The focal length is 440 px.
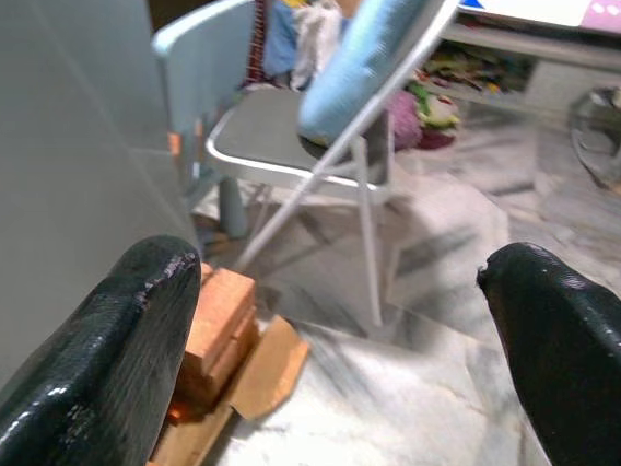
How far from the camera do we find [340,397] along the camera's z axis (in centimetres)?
89.5

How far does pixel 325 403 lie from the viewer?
2.901ft

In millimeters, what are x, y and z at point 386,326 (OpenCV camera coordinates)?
(179, 221, 1035)

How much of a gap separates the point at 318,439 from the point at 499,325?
82.3cm

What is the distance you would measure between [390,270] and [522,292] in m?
1.106

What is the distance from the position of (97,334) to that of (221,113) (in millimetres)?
940

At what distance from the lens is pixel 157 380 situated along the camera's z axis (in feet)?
0.254

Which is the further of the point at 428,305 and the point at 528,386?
the point at 428,305

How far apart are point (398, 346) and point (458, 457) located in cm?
25.5

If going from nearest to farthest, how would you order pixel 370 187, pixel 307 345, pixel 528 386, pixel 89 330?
pixel 89 330
pixel 528 386
pixel 370 187
pixel 307 345

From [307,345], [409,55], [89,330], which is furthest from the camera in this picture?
[307,345]

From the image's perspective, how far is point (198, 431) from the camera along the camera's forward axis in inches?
31.82

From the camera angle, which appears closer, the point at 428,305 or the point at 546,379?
the point at 546,379

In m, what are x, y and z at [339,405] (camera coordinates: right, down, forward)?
(0.059, 0.348, 0.883)

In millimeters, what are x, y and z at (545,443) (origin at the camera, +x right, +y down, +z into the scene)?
(43, 39, 80)

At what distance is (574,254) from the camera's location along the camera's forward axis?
1281mm

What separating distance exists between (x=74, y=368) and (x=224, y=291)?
809 millimetres

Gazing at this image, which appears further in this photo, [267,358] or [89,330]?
[267,358]

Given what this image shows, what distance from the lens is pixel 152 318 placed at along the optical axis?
2.82 inches

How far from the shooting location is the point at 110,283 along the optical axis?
0.072 m

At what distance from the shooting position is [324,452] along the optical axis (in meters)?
0.813

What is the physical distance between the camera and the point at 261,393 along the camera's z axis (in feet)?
2.770

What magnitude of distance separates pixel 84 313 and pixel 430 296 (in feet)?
3.655
